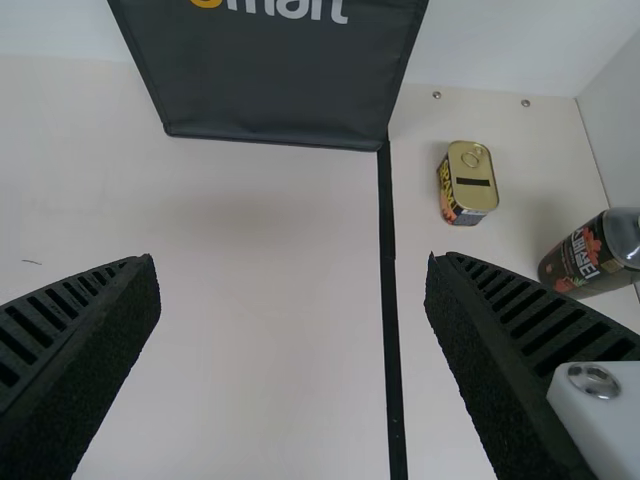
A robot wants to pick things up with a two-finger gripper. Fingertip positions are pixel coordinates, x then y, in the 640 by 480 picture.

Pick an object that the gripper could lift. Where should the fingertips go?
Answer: [[432, 187], [496, 215]]

